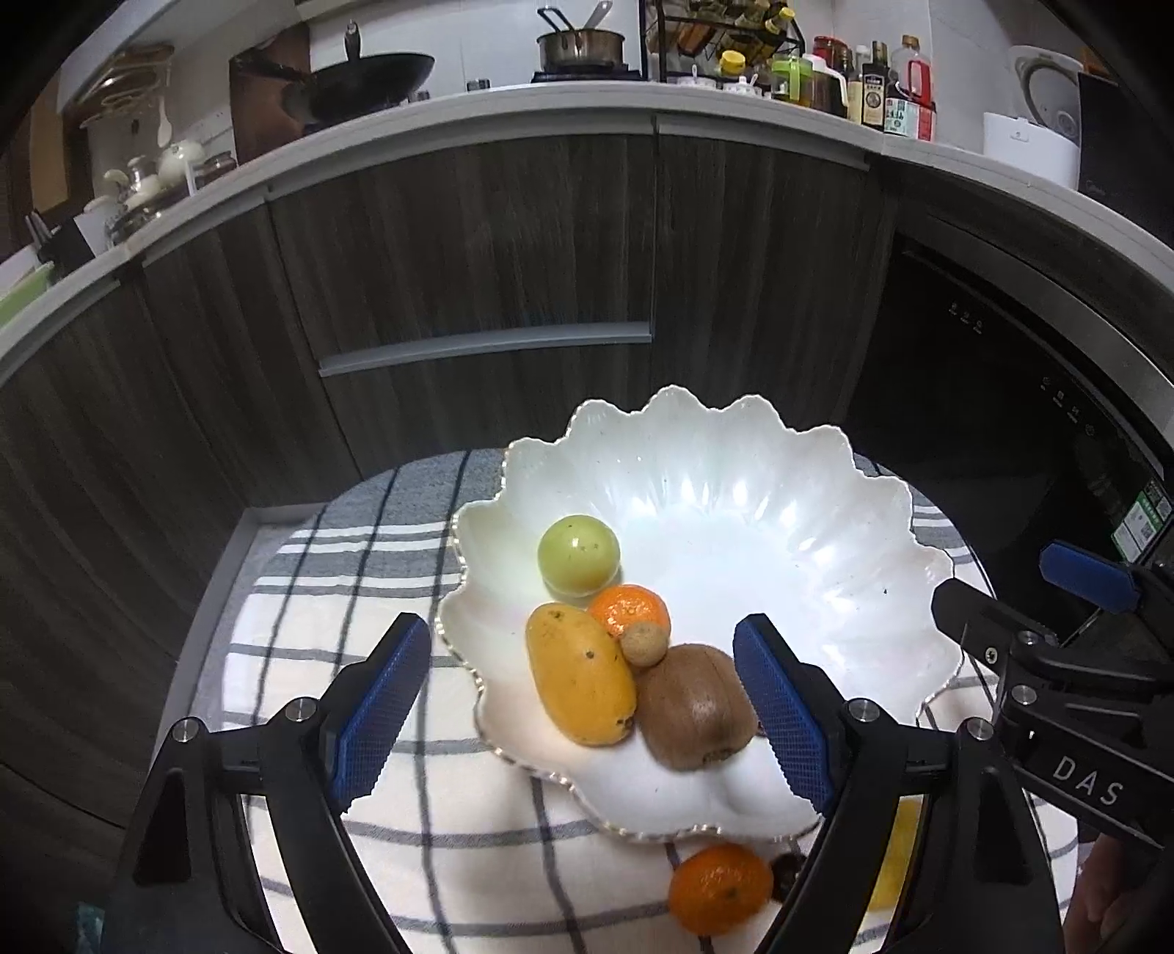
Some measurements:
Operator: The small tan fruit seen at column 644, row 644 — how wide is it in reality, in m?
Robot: Just about 0.023 m.
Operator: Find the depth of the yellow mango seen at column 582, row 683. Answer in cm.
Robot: The yellow mango seen at column 582, row 683 sits about 18.7 cm away.
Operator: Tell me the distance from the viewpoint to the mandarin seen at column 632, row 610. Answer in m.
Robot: The depth is 0.225 m.
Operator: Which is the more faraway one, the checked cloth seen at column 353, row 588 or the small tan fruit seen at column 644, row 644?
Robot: That would be the checked cloth.
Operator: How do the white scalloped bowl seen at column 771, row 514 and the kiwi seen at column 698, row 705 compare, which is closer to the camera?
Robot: The kiwi, I think.
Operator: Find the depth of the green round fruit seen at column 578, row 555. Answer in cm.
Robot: The depth is 24.5 cm.
